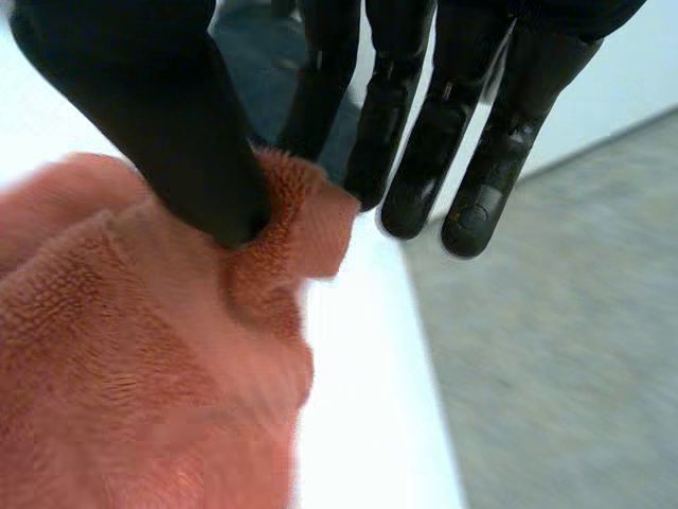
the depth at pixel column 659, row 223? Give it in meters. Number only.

0.616

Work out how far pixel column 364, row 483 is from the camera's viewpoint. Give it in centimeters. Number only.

34.0

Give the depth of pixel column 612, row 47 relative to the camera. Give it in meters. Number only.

0.615

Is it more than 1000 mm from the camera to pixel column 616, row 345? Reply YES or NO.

NO

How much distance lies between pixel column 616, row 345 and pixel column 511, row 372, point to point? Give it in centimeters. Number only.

14.1

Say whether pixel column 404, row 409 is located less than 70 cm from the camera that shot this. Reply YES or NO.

YES

